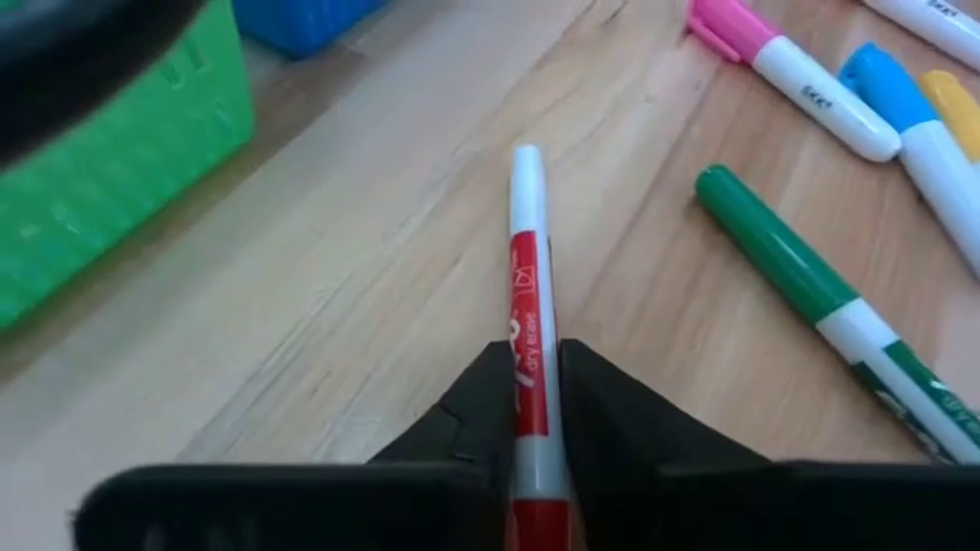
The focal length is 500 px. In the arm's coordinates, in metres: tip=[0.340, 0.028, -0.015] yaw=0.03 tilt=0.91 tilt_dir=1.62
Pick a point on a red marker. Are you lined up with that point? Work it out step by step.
Red marker: pixel (527, 262)
Going straight down, the gripper lands at: (539, 366)
Offset right in the picture ~ -0.002 m
Offset up in the picture ~ 0.024 m
Picture right, in the arm's axes = (cos(yaw), sin(yaw)) = (cos(0.03), sin(0.03)) = (1.000, 0.030)
Picture up, in the arm's axes = (-sin(yaw), cos(yaw)) = (-0.030, 1.000)
Move = offset right * picture right + offset up * picture up = -0.002 * (1.000, 0.030) + 0.024 * (-0.030, 1.000) = (-0.003, 0.024) m
New position = tip + move = (0.340, 0.028) + (-0.003, 0.024) = (0.337, 0.052) m
Distance to move = sqrt((-0.003)**2 + 0.024**2) = 0.024 m
Lined up (within 0.02 m)? 0.024 >= 0.02, so no
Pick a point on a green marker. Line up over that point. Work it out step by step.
Green marker: pixel (829, 306)
Going straight down, the gripper lands at: (539, 366)
Offset right in the picture ~ 0.064 m
Offset up in the picture ~ 0.011 m
Picture right, in the arm's axes = (cos(yaw), sin(yaw)) = (cos(0.03), sin(0.03)) = (1.000, 0.030)
Picture up, in the arm's axes = (-sin(yaw), cos(yaw)) = (-0.030, 1.000)
Move = offset right * picture right + offset up * picture up = 0.064 * (1.000, 0.030) + 0.011 * (-0.030, 1.000) = (0.064, 0.013) m
New position = tip + move = (0.340, 0.028) + (0.064, 0.013) = (0.404, 0.041) m
Distance to move = sqrt(0.064**2 + 0.013**2) = 0.065 m
Lined up before the move (within 0.02 m)? 0.065 >= 0.02, so no
